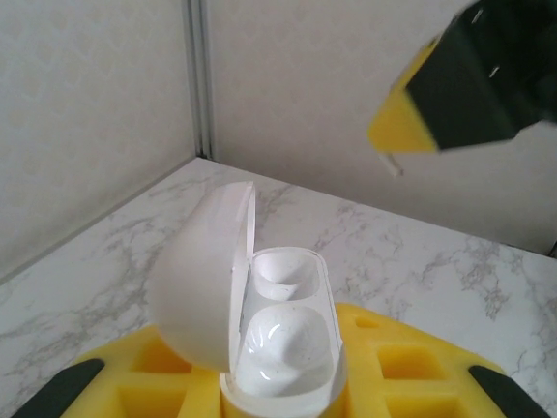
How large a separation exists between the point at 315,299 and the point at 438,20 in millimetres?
623

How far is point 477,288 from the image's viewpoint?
1.743 feet

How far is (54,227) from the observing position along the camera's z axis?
59.3cm

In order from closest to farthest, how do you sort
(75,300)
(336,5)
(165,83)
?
(75,300)
(336,5)
(165,83)

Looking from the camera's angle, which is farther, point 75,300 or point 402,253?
point 402,253

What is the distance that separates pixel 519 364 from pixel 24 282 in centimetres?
63.7

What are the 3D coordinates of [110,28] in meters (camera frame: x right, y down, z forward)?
(-0.259, -0.278, 0.577)

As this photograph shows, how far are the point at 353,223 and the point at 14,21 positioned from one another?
0.552 meters

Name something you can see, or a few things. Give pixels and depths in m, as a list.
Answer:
- open white case (266, 313): 0.072 m

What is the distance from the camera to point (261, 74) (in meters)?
0.743

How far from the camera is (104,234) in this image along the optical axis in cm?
60.0

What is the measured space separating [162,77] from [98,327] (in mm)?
468

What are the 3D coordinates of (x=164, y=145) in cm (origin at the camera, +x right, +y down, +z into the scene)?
(-23.3, -13.0, 77.6)

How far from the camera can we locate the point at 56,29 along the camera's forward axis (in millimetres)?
502

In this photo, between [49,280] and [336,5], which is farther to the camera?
[336,5]

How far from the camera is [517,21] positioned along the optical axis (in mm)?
162

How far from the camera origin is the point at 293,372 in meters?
0.062

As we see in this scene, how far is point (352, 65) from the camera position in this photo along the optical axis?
2.152ft
